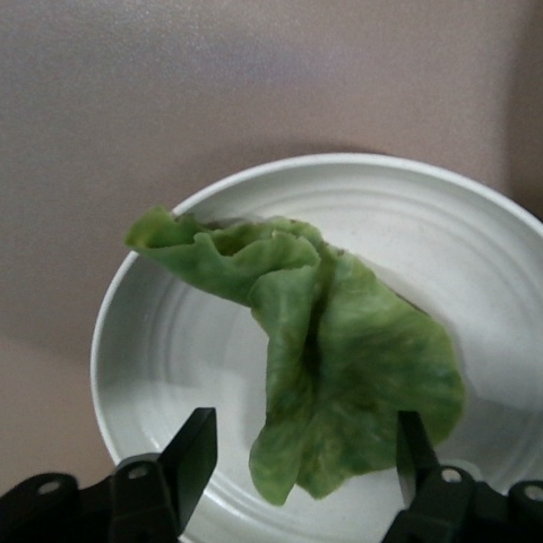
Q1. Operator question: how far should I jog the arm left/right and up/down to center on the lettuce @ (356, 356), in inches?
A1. 0.7 right, 1.3 up

